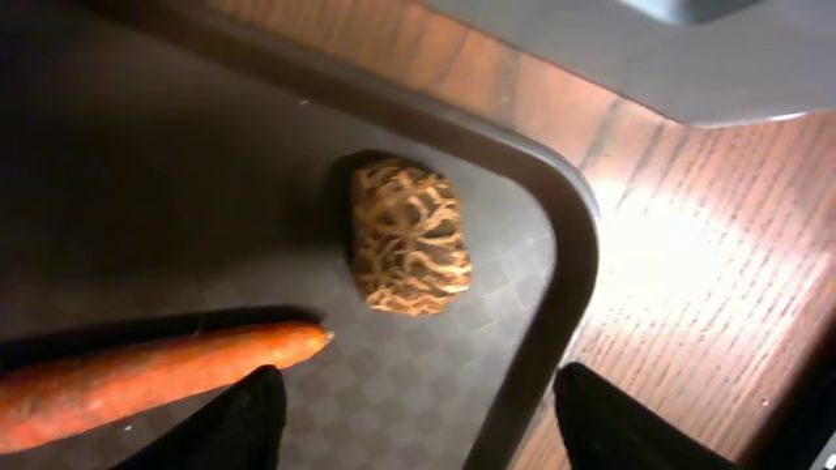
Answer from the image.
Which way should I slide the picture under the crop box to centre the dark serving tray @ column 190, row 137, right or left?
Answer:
Right.
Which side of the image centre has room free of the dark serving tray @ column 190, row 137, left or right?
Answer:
Right.
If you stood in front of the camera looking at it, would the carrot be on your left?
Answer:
No.
